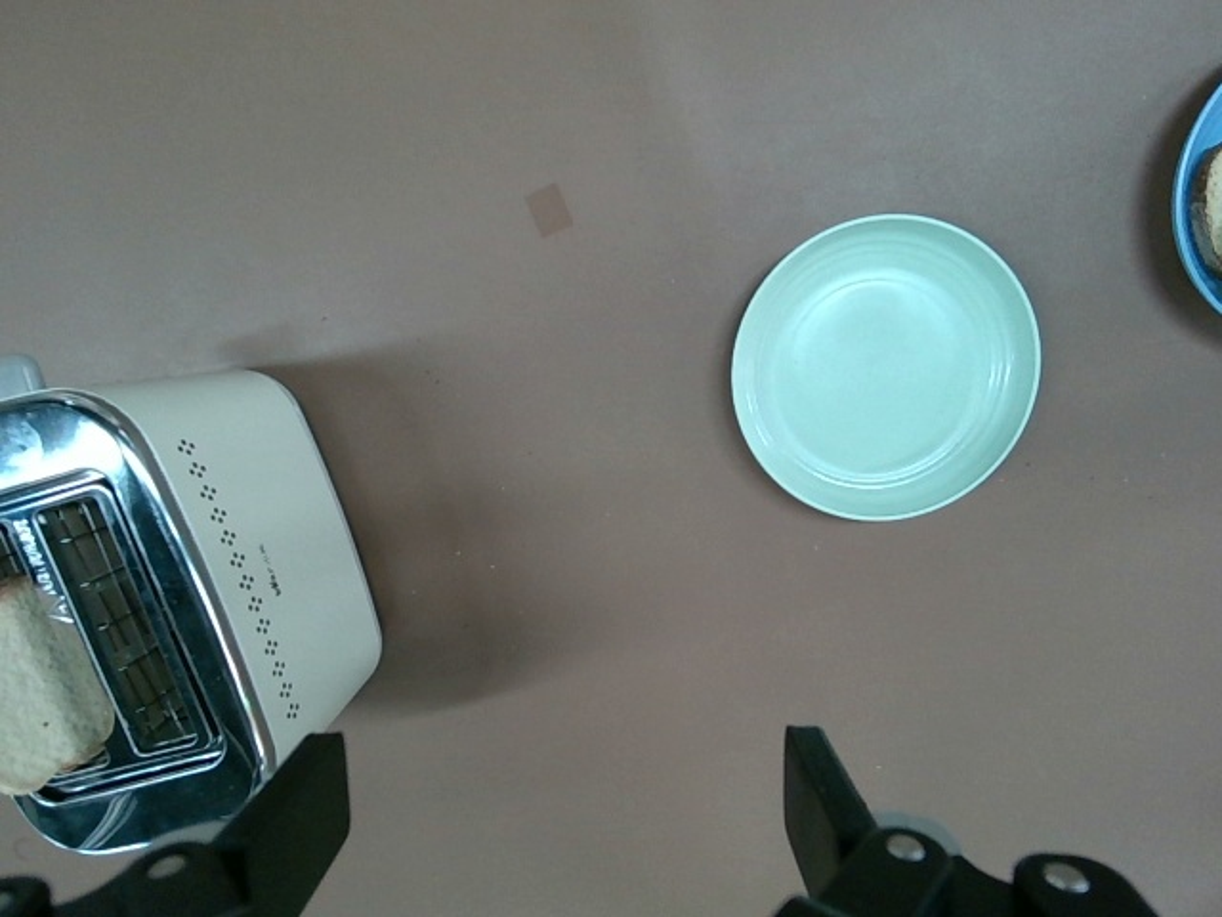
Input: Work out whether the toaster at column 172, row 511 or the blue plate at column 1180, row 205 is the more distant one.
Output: The blue plate
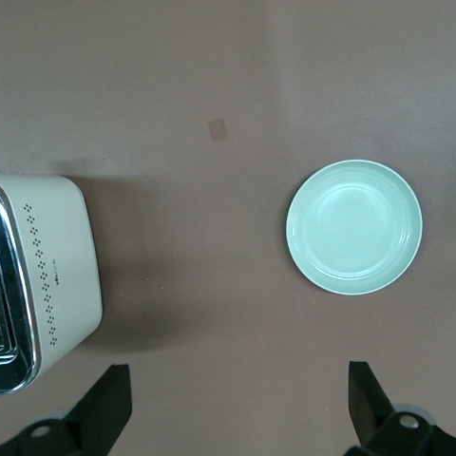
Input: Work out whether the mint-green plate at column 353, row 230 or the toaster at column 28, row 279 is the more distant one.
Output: The mint-green plate
